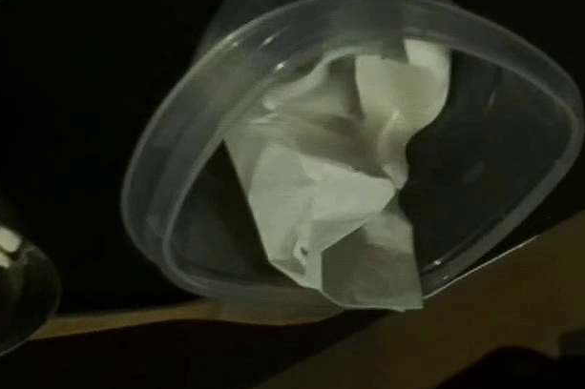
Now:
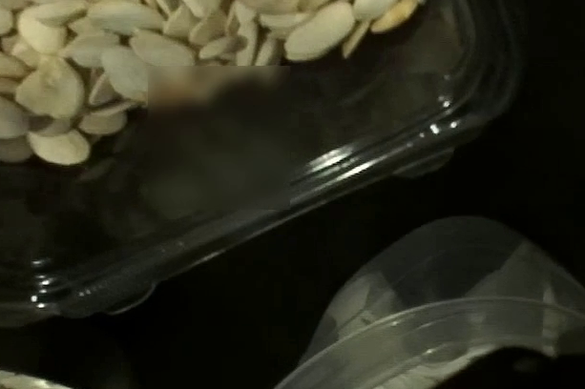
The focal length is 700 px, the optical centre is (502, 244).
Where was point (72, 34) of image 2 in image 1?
out of view
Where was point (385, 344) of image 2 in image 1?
[233, 71]
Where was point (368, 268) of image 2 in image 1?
[219, 23]
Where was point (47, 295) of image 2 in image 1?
out of view
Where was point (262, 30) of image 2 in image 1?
out of view
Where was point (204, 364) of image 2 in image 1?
[84, 176]
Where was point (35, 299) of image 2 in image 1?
out of view
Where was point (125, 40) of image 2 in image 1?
out of view
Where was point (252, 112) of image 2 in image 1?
out of view
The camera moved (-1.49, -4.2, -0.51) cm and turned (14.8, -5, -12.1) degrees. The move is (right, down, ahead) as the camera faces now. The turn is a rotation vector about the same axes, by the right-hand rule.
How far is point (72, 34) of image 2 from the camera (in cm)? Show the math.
In image 1: out of view, so can't triangulate
Depth ~ 20.7 cm
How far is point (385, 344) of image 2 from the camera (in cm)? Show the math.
In image 1: (233, 71)
Lens distortion: small
Corrected for the turn = (233, 71) rotated by (-14.8, 5, 12.1) degrees = (330, 214)
Shift in y = 214 - 344 = -130 px
Pixels from centre = 214 - 244 = -30 px
Depth = (focal length * move down - pixels from centre * move ahead) / shift = (700 * (-4.2) - (-30) * (-0.51)) / (-130) = (-2940 - 15.3) / (-130) = -2955.3 / (-130) = 22.7 cm
